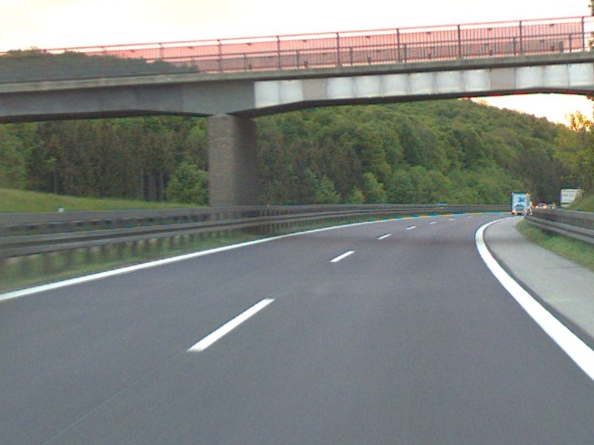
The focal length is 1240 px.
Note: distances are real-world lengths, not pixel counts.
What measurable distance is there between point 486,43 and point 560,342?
3220cm

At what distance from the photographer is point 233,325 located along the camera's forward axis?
1511 cm

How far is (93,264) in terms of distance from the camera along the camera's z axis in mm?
27681

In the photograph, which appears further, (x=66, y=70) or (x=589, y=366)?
(x=66, y=70)

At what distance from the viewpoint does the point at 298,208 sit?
199ft

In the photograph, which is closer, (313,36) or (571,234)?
(571,234)

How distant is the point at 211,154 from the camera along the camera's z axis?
46804 mm

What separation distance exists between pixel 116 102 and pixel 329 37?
8.57 m

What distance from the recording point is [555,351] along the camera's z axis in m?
12.6

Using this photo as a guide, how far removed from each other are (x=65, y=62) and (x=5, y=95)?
275 centimetres

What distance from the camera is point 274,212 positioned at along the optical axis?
54095 mm

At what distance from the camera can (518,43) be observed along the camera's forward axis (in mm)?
44243

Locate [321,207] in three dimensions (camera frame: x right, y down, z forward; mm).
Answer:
(1379, -775, 68886)

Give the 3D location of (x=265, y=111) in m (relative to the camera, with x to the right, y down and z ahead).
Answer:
(-1.18, -4.13, 48.25)

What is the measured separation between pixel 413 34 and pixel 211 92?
26.2ft

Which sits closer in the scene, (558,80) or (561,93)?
(558,80)

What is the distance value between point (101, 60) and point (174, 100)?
10.3ft

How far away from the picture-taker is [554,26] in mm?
43887

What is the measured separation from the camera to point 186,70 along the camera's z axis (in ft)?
154

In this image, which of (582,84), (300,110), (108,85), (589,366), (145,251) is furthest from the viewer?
(300,110)

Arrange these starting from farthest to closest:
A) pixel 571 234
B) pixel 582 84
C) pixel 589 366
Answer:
pixel 582 84 > pixel 571 234 > pixel 589 366

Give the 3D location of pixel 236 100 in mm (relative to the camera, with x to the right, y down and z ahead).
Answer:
(-2278, -4389, 46925)

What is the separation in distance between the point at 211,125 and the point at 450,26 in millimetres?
9590
